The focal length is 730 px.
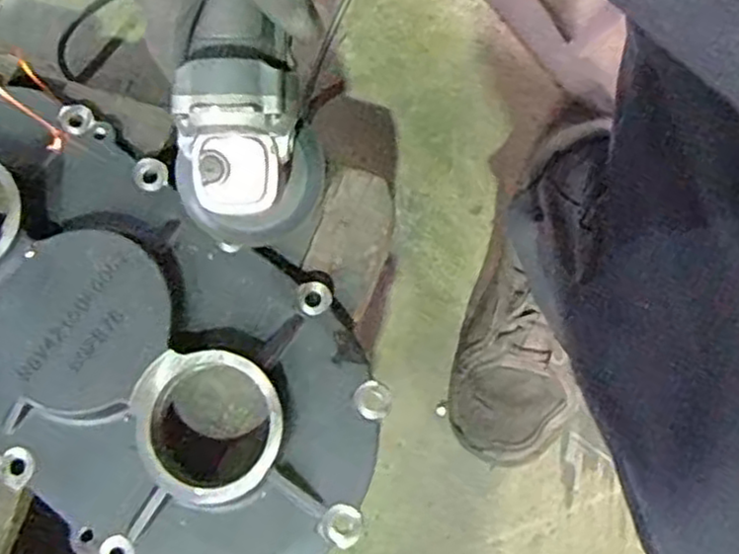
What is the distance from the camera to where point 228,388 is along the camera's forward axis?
1.575 feet

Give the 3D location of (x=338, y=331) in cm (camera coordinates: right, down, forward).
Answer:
(-2.0, 3.3, 47.2)

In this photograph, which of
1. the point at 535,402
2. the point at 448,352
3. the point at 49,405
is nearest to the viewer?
the point at 49,405

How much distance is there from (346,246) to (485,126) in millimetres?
230

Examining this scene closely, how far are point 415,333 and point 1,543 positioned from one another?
13.11 inches

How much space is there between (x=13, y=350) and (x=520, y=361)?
0.351m

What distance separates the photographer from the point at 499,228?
25.06 inches

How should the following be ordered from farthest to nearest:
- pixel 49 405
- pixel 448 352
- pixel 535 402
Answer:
pixel 448 352, pixel 535 402, pixel 49 405

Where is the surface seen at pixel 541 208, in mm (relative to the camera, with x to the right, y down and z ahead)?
(121, -49, 515)

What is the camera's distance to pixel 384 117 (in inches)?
25.90

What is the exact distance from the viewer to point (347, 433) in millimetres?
460

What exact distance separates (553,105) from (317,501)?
0.402m

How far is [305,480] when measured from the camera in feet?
1.484

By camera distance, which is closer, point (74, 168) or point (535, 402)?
point (74, 168)

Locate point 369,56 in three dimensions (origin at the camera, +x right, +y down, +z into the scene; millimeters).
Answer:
(0, -205, 665)

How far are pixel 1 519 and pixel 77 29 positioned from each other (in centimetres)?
42.7

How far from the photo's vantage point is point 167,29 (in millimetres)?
376

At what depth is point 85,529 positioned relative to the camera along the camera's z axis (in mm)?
453

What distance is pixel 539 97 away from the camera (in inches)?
25.67

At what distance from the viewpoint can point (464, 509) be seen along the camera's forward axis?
600 mm

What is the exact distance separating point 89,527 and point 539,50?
0.525 m

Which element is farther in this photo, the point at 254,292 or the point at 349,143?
the point at 349,143

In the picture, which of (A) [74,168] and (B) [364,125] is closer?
(A) [74,168]
